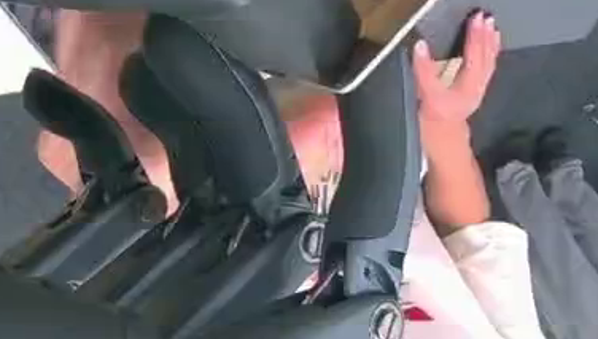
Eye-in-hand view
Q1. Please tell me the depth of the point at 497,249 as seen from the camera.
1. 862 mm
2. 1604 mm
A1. 1.

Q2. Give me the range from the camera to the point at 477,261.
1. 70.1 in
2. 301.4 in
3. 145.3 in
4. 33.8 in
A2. 4.

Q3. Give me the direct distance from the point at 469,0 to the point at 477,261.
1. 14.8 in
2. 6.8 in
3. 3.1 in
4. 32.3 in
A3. 1.

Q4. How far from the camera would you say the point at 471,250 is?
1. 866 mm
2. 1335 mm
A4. 1.

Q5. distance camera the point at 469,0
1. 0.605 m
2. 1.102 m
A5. 1.

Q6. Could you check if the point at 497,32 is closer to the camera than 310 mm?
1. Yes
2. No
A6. 2.

